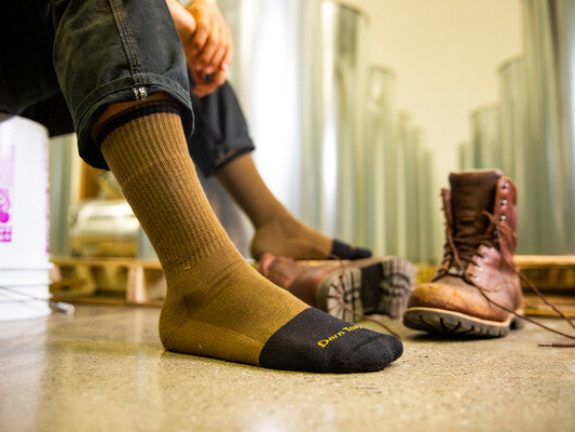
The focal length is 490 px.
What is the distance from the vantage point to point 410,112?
338 centimetres

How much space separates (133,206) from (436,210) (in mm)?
3304

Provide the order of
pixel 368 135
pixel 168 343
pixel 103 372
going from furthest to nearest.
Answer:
pixel 368 135 → pixel 168 343 → pixel 103 372

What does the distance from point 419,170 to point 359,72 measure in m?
2.05

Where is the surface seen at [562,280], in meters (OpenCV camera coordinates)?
(0.74, 0.17, 1.31)

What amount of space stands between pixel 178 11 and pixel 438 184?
3286 millimetres

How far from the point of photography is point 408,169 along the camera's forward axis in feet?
10.6

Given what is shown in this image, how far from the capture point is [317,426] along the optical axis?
0.29m

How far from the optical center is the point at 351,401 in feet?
1.13

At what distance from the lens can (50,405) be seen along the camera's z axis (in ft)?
1.10

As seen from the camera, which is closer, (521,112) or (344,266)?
(344,266)

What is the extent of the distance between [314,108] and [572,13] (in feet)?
2.25

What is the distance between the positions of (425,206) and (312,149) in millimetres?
2445

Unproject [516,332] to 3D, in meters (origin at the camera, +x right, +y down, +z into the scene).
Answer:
(0.35, 0.18, 0.76)

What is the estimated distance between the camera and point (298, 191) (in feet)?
3.93

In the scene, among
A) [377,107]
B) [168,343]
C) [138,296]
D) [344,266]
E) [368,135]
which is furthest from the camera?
[377,107]

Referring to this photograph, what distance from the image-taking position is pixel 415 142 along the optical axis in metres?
3.42

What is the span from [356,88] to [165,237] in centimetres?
118

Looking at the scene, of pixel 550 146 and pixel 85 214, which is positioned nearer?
pixel 550 146

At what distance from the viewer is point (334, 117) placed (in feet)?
4.63

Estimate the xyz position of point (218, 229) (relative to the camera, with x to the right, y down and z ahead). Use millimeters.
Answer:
(-71, 14, 497)

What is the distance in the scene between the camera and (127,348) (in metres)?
0.57

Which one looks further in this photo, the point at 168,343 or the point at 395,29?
the point at 395,29
